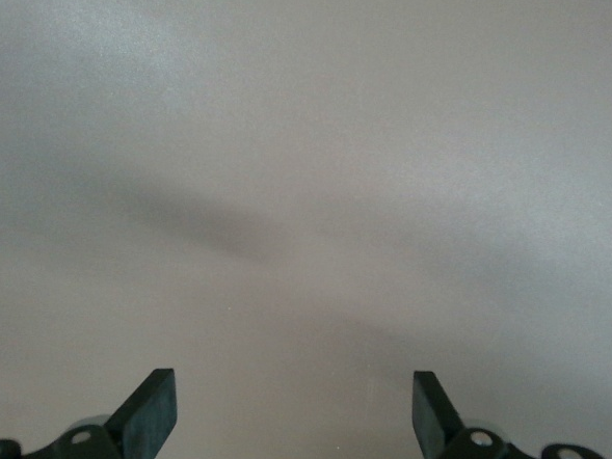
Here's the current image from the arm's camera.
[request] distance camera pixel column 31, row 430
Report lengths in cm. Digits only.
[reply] 32.3
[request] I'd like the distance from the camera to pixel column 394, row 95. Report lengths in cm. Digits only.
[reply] 27.0
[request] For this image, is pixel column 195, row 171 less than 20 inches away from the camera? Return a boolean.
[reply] true
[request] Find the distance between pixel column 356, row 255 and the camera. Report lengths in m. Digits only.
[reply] 0.294
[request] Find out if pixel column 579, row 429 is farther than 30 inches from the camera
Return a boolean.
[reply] false
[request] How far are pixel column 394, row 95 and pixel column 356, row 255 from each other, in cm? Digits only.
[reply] 11.4
